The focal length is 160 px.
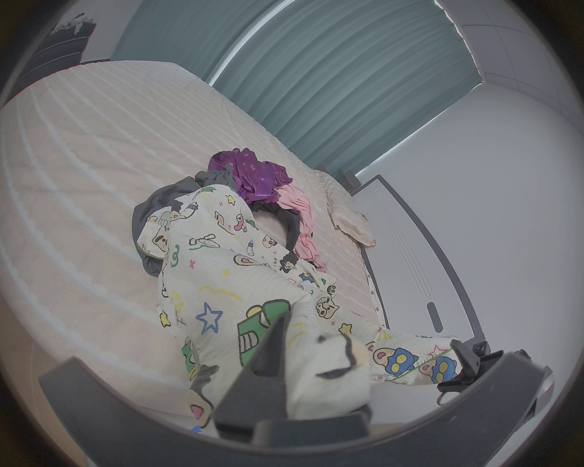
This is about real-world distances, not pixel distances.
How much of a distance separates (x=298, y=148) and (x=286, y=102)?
471 millimetres

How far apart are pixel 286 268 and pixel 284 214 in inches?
6.69

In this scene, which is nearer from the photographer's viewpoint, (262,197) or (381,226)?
(262,197)

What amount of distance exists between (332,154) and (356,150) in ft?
0.864

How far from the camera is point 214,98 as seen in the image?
72.3cm

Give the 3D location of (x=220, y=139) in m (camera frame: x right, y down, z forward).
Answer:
(-0.275, -0.364, 0.525)

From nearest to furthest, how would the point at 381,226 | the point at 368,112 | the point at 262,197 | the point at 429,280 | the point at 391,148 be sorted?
the point at 262,197 → the point at 429,280 → the point at 381,226 → the point at 368,112 → the point at 391,148

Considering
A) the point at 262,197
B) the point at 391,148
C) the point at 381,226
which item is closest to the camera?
the point at 262,197

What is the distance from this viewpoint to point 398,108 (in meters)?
1.104

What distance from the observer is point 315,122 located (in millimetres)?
1316

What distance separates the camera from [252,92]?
111.1 centimetres

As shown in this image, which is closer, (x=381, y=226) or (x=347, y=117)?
(x=381, y=226)

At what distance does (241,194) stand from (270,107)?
1390 mm

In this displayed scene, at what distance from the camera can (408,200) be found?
0.977 metres

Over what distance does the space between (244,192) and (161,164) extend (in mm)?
216

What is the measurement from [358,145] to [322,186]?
80.7 cm

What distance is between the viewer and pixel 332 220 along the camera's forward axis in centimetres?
88.7

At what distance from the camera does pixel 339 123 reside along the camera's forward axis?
51.50 inches

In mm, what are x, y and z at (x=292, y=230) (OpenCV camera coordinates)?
(5, -8, 476)

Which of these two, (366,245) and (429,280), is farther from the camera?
(366,245)

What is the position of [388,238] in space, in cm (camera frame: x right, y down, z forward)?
(65.1, 3.8, 95.0)

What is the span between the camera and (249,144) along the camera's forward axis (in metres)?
0.687

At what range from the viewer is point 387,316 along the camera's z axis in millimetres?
709
